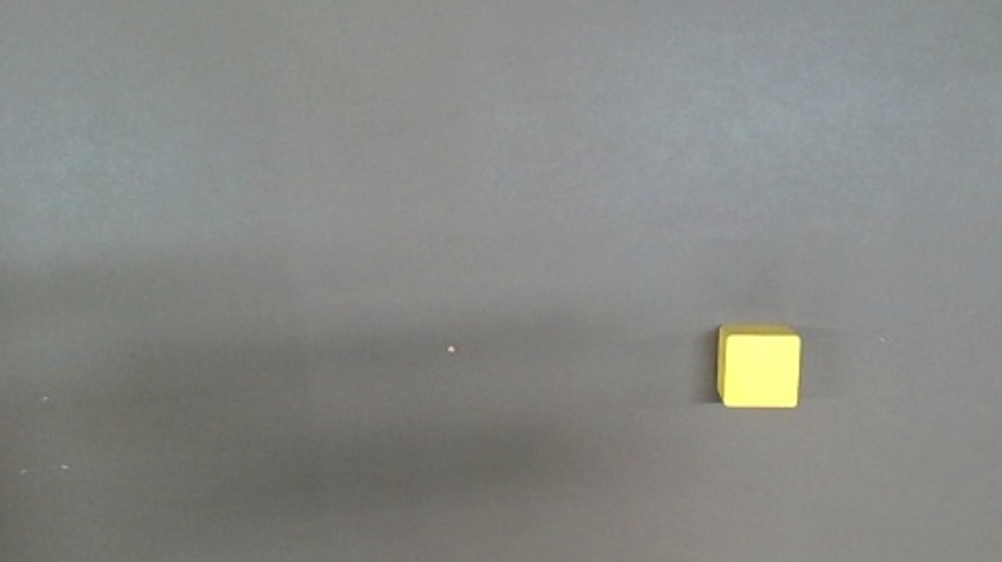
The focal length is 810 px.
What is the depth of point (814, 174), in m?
0.566
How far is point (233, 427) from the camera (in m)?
0.612
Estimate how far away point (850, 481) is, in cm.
60.2
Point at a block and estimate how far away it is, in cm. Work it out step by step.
Location: (760, 368)
Endpoints: (716, 366), (800, 366)
Size in pixels = 800 - 716 = 84 px
Real size: about 5.6 cm
Depth = focal length * real size / size in pixels = 810 * 5.6 / 84 = 54.0 cm
